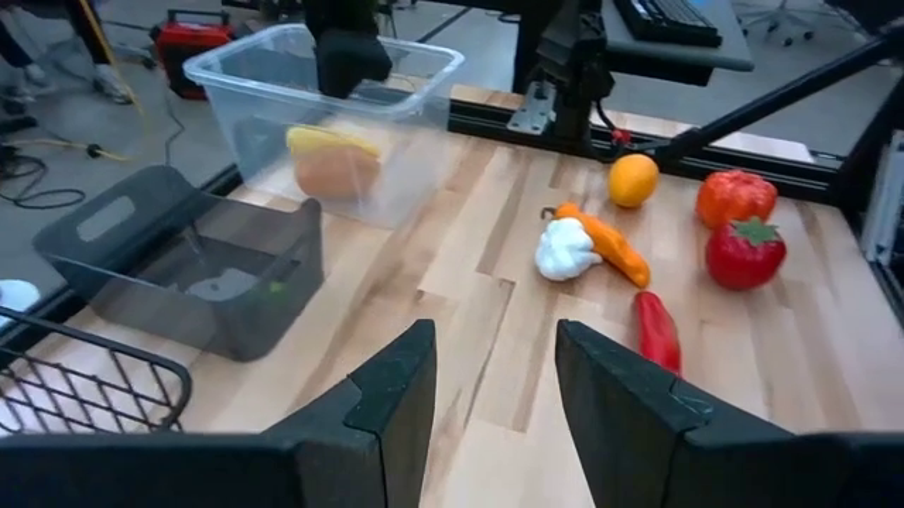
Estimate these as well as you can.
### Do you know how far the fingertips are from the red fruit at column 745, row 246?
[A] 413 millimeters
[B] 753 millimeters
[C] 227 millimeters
[A]

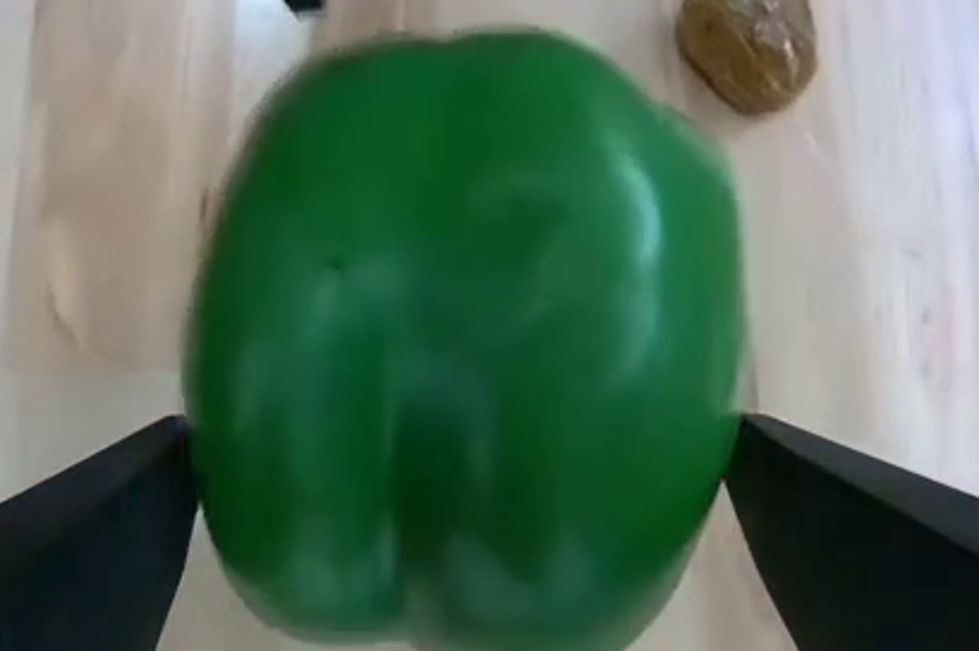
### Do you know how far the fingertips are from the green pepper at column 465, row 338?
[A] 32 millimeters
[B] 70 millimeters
[A]

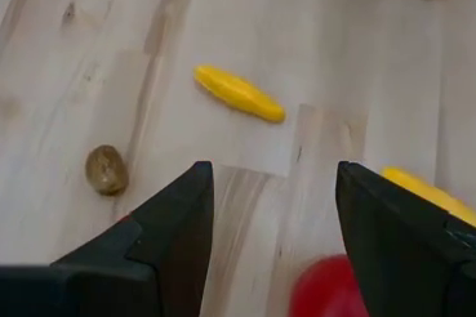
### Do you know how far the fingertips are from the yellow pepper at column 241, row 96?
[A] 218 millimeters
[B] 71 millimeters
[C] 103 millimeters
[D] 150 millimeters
[D]

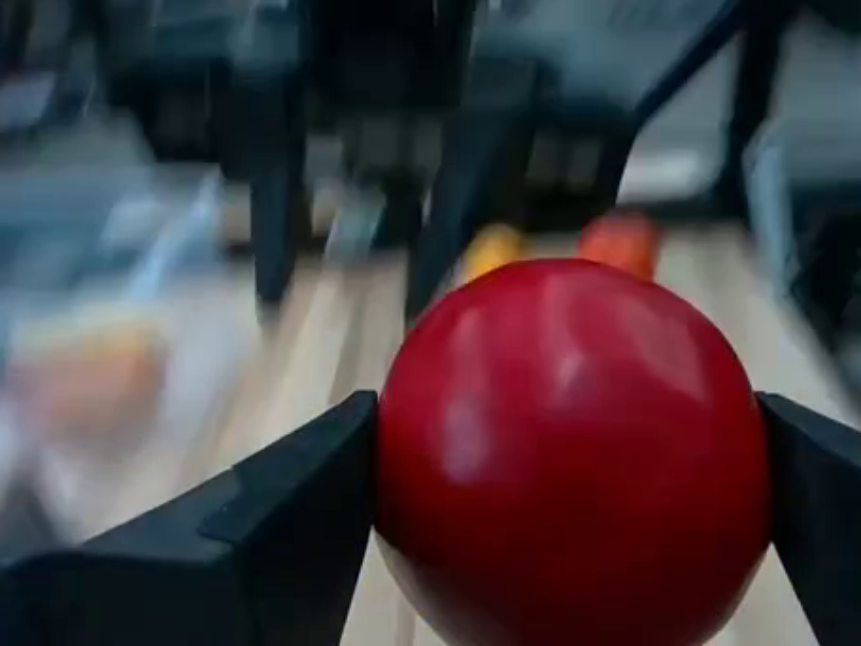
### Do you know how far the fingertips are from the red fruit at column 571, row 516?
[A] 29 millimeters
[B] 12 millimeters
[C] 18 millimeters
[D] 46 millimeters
[A]

